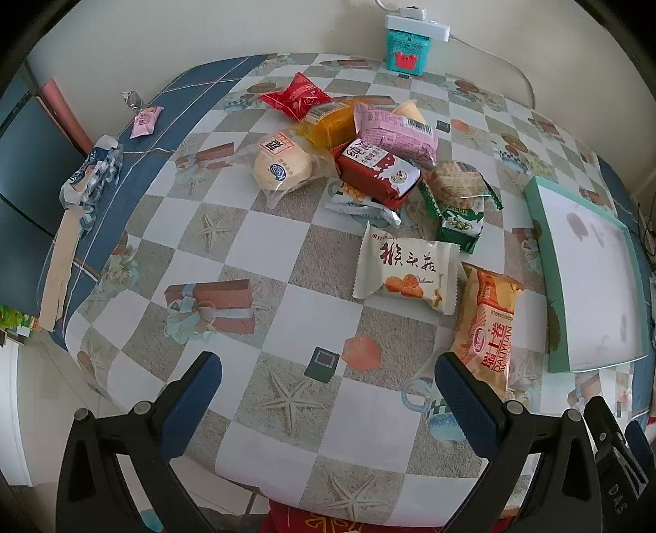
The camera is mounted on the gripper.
Give the depth of the orange roll pack seen at [488, 324] relative to the camera.
=> About 15.2 centimeters from the camera.
From the viewpoint of this shot, is the pink pack seen at [396, 133] under 10 centimeters away? (yes/no)
=> No
If you stretched a string from the red box pack seen at [379, 172] straight to the round bun seen at [283, 168], how long would it be?
=> Around 8.1 centimeters, point to point.
What depth does the camera see the white cake pack seen at [406, 273] at?
=> Around 18.7 centimeters.
What depth does the camera see the red box pack seen at [379, 172] at?
=> Its depth is about 18.3 centimeters.
For this image, determine the depth of the round bun seen at [283, 168].
=> The camera is 19.8 centimeters from the round bun seen at [283, 168].
